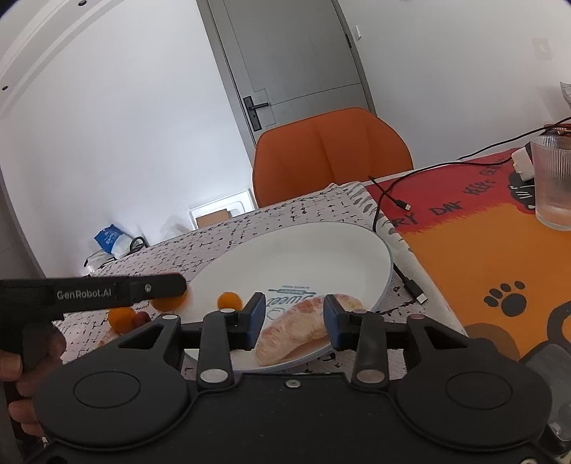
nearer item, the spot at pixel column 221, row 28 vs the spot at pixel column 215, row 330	the spot at pixel column 215, row 330
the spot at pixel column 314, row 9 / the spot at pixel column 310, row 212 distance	1681 mm
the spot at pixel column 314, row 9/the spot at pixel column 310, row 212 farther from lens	the spot at pixel column 314, row 9
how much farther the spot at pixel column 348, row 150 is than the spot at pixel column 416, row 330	705 mm
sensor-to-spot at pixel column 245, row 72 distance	1456 mm
